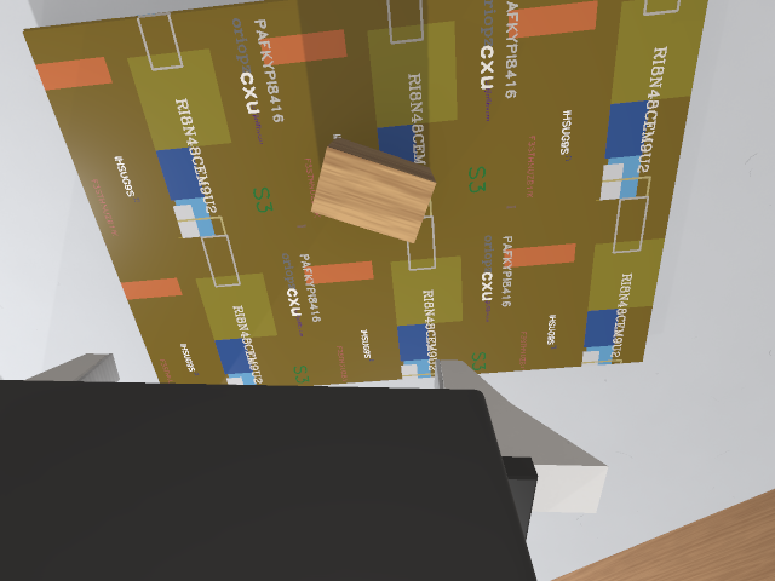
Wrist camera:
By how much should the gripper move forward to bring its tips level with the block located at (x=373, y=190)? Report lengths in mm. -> 38 mm
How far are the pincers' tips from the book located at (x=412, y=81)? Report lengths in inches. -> 4.5 in
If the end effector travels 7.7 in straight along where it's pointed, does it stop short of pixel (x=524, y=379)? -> No
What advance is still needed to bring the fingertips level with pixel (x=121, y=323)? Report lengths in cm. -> 7.9 cm
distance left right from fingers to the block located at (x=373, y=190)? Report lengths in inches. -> 1.1 in to the right
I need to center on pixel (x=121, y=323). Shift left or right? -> Left
